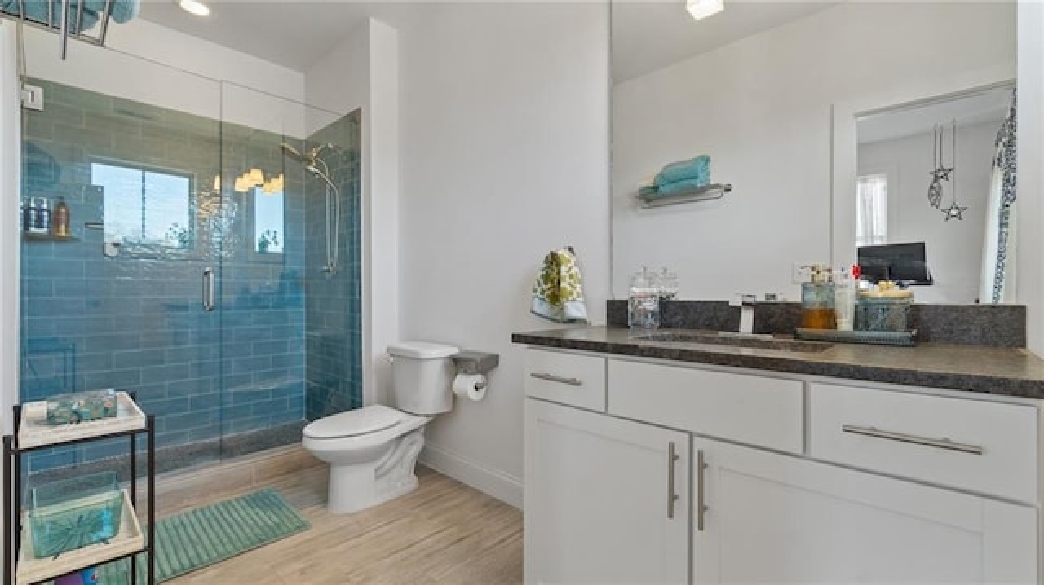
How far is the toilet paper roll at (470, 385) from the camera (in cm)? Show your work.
Endpoints: (452, 387), (487, 387)
Real size: about 16.2 cm
Size in the image = 487 - 452 = 35 px
Focal length: about 470 px
Depth = focal length * real size / size in the image = 470 * 16.2 / 35 = 217.5 cm
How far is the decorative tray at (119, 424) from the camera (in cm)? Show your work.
Endpoints: (15, 435), (146, 414)
Real size: about 35.3 cm
Size in the image = sqrt((146 - 15)^2 + (435 - 414)^2) = 133 px
Depth = focal length * real size / size in the image = 470 * 35.3 / 133 = 124.7 cm
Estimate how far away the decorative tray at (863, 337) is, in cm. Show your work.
Endpoints: (795, 336), (916, 338)
Real size: about 31.9 cm
Size in the image = sqrt((916 - 795)^2 + (338 - 336)^2) = 121 px
Depth = focal length * real size / size in the image = 470 * 31.9 / 121 = 123.9 cm
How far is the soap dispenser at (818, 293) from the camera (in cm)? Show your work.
Endpoints: (817, 265), (818, 329)
Real size: about 19.0 cm
Size in the image = sqrt((818 - 817)^2 + (329 - 265)^2) = 64 px
Depth = focal length * real size / size in the image = 470 * 19.0 / 64 = 139.5 cm
